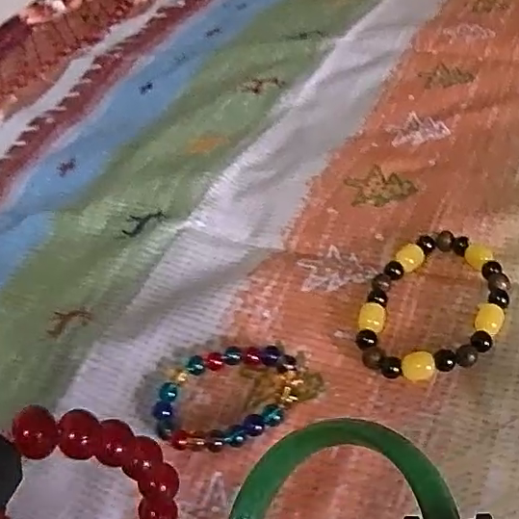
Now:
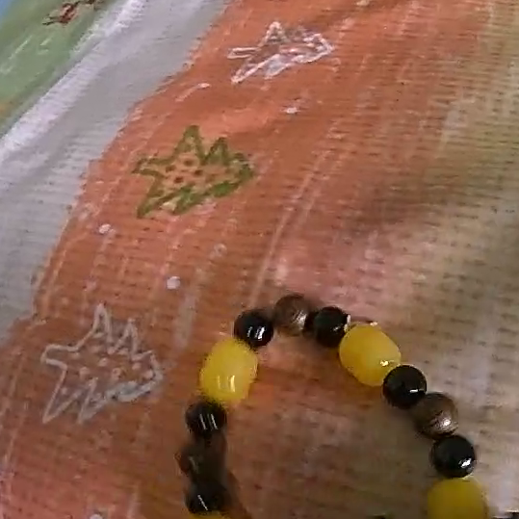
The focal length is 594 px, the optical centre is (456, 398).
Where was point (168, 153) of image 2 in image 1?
[364, 177]
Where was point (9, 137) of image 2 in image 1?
[239, 157]
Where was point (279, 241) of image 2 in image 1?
[437, 219]
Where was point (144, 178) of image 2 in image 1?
[352, 188]
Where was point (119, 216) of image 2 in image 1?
[339, 205]
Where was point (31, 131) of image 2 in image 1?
[257, 156]
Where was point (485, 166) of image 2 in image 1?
out of view
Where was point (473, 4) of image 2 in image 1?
out of view
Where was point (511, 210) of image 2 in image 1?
out of view
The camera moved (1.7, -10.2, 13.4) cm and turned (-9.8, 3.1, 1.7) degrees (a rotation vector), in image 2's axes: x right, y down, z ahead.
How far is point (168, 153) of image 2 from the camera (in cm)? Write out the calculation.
In image 1: (364, 177)
Lens distortion: too large to triangulate
Depth: about 16.2 cm
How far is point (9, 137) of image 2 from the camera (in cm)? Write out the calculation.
In image 1: (239, 157)
Lens distortion: too large to triangulate
Depth: about 17.0 cm
